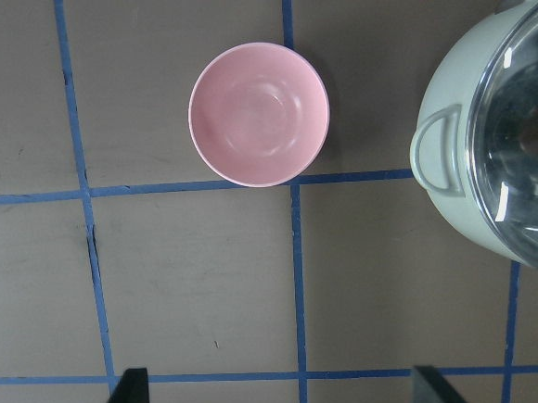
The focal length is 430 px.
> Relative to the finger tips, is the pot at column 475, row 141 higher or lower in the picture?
higher
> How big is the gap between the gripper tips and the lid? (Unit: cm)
36.6
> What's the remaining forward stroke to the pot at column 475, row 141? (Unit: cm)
17.9
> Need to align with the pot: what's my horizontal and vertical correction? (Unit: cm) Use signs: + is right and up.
[16.5, 10.3]
